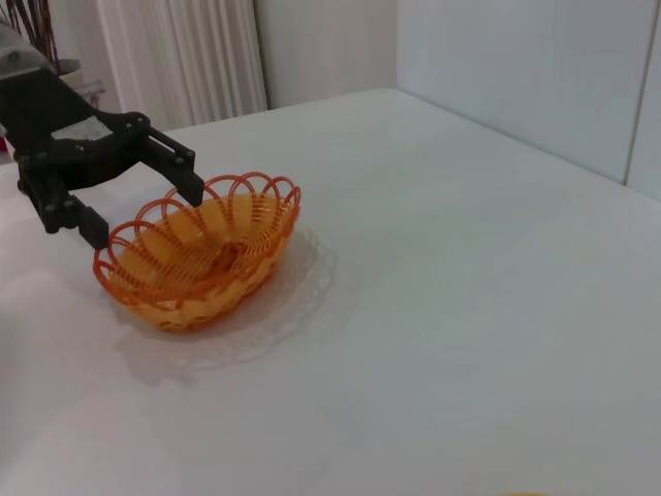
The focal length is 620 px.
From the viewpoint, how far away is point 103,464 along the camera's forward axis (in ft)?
1.044

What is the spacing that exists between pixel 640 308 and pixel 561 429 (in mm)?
125

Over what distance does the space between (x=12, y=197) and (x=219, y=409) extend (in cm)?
40.5

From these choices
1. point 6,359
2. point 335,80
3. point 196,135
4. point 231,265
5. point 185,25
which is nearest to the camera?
point 6,359

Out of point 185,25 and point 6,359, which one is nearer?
point 6,359

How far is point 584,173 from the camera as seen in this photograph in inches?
23.05

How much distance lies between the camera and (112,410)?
1.153ft

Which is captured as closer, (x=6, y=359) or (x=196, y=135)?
(x=6, y=359)

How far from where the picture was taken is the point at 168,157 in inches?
16.96

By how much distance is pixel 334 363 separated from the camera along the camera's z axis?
37.3 cm

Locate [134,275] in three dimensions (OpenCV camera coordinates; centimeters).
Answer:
(-14.3, 1.8, 44.4)

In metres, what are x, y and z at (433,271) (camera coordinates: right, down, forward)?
(0.070, 0.016, 0.453)

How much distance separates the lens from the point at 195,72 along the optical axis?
170.8 cm

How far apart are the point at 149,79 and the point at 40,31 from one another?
14.77 inches

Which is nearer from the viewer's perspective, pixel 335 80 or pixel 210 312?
pixel 210 312

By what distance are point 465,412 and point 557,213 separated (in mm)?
249

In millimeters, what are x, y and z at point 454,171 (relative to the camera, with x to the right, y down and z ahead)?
(115, -77, 611)

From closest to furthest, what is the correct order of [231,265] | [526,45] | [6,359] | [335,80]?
[6,359], [231,265], [526,45], [335,80]

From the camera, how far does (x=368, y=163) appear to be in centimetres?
64.5

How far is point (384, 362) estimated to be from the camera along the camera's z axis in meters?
0.370

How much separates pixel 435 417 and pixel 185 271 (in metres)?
0.230

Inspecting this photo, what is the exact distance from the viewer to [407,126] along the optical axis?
739mm

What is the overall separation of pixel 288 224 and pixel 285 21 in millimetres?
1136
